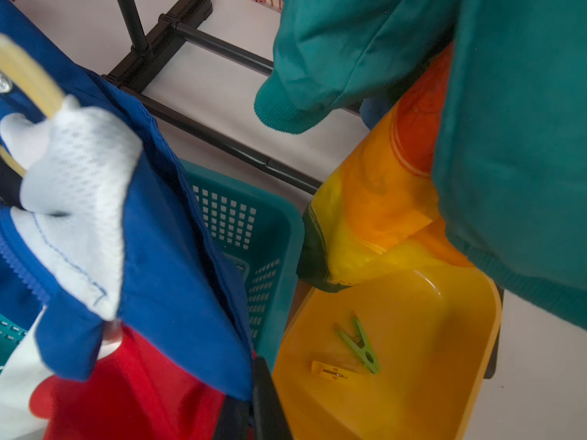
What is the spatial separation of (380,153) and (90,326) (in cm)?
14.8

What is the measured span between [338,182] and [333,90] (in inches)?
2.69

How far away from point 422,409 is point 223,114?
43.5 centimetres

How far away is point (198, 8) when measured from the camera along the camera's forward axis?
18.48 inches

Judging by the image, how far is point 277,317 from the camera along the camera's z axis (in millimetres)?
222

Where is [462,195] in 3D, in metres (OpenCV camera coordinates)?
(0.055, -0.008, 0.098)

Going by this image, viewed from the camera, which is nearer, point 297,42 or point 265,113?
point 297,42

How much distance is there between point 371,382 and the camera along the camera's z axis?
312 mm

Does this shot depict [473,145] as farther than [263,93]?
No

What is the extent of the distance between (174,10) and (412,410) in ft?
2.090

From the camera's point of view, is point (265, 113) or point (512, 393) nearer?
point (265, 113)

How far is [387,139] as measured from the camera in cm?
14.5

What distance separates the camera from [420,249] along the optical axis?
207mm

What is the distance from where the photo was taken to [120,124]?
0.216 ft

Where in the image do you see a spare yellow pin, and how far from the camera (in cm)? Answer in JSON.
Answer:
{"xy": [328, 369], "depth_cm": 30.0}

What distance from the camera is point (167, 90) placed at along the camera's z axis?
41.6cm

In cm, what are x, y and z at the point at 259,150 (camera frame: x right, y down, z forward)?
(-5.5, -9.9, 40.5)

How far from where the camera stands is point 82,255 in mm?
68

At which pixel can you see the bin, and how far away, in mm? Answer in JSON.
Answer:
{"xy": [437, 376], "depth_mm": 309}

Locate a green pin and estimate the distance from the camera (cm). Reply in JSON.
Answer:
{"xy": [358, 347], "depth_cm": 31.5}
